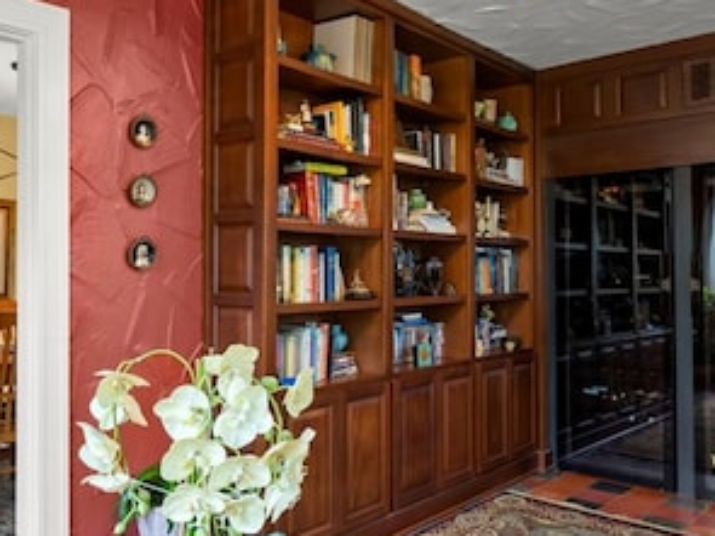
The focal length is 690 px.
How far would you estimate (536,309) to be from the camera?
461 centimetres

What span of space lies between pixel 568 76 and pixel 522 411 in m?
2.19

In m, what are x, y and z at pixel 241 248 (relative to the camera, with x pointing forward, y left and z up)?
(2.94, 0.50, 0.09)

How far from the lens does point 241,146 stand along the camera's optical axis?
2.94m

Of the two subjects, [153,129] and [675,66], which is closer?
[153,129]

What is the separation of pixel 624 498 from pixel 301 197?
2.61 m

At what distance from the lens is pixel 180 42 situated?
2.97 m

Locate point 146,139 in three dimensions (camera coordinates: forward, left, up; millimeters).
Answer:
(2829, 879, 535)

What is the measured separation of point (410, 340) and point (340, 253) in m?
0.62

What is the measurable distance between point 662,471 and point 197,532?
151 inches

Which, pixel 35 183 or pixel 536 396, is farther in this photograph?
pixel 536 396

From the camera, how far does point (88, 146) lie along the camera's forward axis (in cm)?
265

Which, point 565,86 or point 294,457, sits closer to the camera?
point 294,457

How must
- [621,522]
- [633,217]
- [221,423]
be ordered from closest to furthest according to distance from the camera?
[221,423], [621,522], [633,217]

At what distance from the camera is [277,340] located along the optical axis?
2.99 meters

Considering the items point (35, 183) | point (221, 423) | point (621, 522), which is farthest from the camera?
point (621, 522)

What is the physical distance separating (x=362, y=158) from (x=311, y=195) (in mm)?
335

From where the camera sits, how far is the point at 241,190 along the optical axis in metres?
2.94

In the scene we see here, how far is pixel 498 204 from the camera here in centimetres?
460

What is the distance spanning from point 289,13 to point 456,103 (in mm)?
1141

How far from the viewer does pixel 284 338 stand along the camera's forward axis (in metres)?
3.11

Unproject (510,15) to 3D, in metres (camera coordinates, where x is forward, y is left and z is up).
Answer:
(3.62, -0.79, 1.32)

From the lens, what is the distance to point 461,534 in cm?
347
